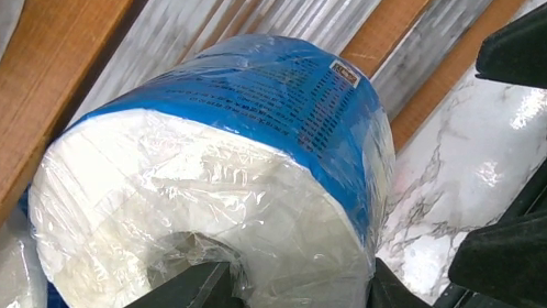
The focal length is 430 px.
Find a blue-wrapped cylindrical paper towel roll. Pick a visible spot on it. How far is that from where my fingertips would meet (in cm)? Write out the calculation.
Where the fingertips would meet: at (310, 267), depth: about 14.9 cm
Blue-wrapped cylindrical paper towel roll: at (249, 157), depth: about 10.3 cm
Forward = object depth - fingertip depth = 10.3 - 14.9 = -4.6 cm
Right of the fingertips: about -1.3 cm
Down from the fingertips: about -3.2 cm
Straight-line distance = sqrt(forward^2 + right^2 + down^2) = sqrt((-4.6)^2 + (-1.3)^2 + (-3.2)^2) = 5.8 cm
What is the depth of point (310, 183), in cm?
10.6
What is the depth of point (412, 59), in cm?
37.1
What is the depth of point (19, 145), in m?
0.111
